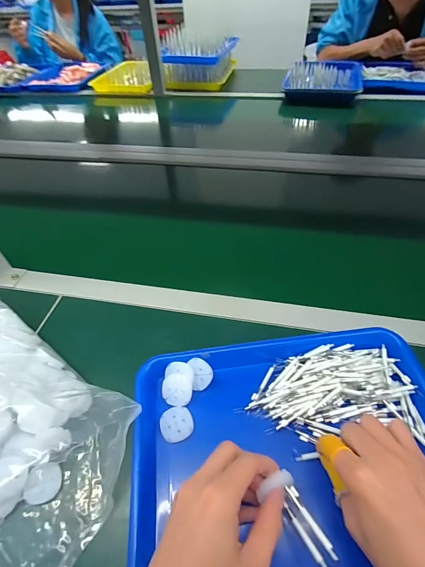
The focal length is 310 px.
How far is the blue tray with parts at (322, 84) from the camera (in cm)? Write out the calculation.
Edges: (282, 83), (362, 85)
Real size ≈ 25.2 cm
Size in the image = √((362 − 282)² + (85 − 83)²) = 80 px
Distance from the camera = focal length × real size ÷ size in the image = 310 × 25.2 ÷ 80 = 97.7 cm
